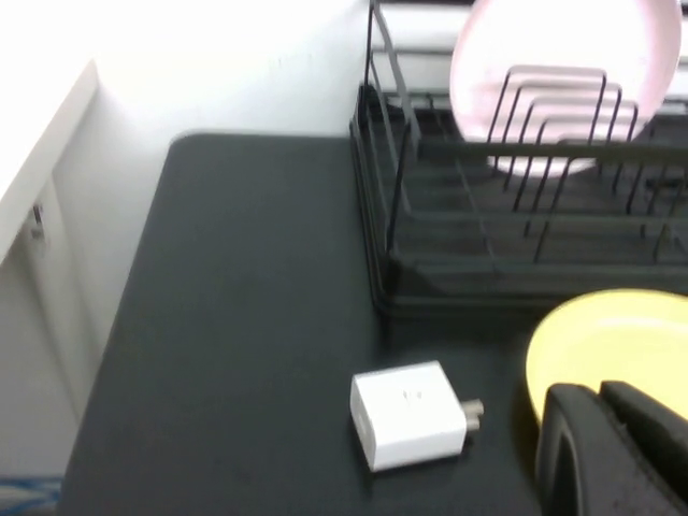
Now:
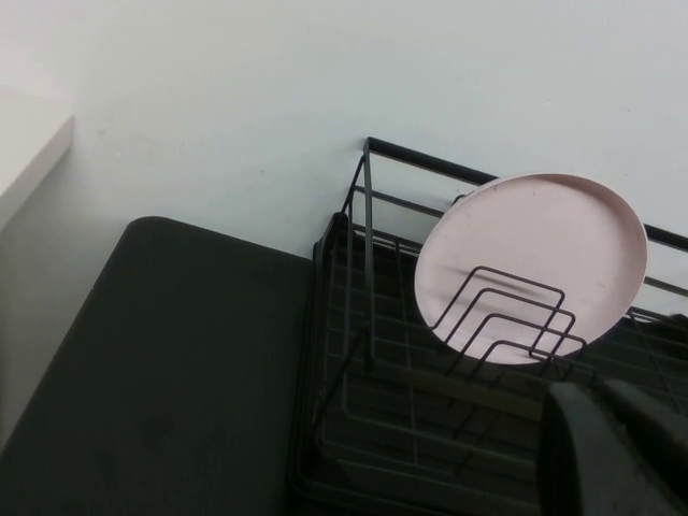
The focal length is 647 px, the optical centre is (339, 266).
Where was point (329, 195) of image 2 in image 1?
[350, 63]
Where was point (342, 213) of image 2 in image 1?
[366, 79]
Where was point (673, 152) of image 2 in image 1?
out of view
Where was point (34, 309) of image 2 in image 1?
[106, 260]
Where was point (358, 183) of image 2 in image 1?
[374, 40]
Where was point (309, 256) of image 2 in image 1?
[346, 134]
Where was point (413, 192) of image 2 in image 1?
[431, 39]
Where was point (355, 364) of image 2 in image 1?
[413, 201]
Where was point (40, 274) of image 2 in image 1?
[102, 224]
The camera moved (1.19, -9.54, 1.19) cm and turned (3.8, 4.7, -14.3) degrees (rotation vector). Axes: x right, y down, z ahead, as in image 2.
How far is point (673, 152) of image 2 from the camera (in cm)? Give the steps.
Match in image 1: out of view, so can't triangulate
Estimated depth ~ 68.2 cm
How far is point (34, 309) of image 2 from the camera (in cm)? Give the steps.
Match in image 1: (106, 260)
Lens distortion: small
With the camera's turn undone = (106, 260) rotated by (-3.8, -4.7, 14.3) degrees = (49, 237)
Parallax in y = 237 - 309 = -72 px
Pixels from centre = 237 - 266 = -29 px
Depth = (focal length * move down - pixels from centre * move ahead) / parallax = (647 * (-9.54) - (-29) * 1.19) / (-72) = (-6172.38 - (-34.51)) / (-72) = -6137.87 / (-72) = 85.2 cm
